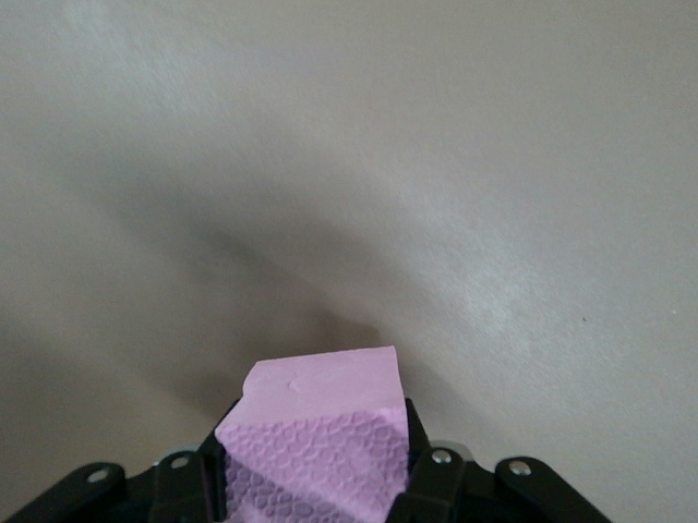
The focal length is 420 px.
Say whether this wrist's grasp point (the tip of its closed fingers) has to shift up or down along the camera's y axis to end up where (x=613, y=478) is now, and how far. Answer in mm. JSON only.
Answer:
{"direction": "down", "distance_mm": 40}

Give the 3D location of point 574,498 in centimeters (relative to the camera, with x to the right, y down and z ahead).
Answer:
(5.0, 5.3, 9.5)

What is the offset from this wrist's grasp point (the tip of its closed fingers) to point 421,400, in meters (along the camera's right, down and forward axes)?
(0.043, 0.005, 0.033)

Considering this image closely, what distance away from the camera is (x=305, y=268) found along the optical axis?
0.654 ft

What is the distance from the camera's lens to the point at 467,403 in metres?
0.196

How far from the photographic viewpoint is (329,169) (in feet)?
0.647

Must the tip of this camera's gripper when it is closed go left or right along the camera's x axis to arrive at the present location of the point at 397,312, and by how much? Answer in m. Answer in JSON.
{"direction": "right", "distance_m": 0.032}

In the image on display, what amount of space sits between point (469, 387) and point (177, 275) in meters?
0.149

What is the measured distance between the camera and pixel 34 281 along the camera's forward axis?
209mm

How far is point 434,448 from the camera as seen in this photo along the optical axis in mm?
117

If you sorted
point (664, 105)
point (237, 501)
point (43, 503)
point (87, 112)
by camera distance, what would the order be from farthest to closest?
point (87, 112) → point (664, 105) → point (237, 501) → point (43, 503)

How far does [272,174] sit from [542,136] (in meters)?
0.125

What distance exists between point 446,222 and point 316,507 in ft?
0.419

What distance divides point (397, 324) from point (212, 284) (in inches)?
3.56

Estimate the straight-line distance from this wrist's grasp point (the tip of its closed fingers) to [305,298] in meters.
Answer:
0.057

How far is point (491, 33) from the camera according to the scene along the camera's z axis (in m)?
0.190

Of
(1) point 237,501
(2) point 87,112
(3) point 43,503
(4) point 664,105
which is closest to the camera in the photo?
(3) point 43,503

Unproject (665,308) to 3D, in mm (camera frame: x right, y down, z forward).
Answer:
(141, 21, 188)

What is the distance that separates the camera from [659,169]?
7.33 inches

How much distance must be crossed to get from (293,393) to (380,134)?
12.2cm

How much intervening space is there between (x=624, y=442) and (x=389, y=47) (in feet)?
0.694

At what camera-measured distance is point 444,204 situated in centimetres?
19.4

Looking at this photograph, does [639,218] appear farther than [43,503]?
Yes

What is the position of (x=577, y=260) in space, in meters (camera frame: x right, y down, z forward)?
(0.102, -0.001, 0.190)

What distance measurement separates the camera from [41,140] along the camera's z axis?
20.7 cm

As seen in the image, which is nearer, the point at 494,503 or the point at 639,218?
the point at 494,503

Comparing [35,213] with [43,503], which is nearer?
[43,503]
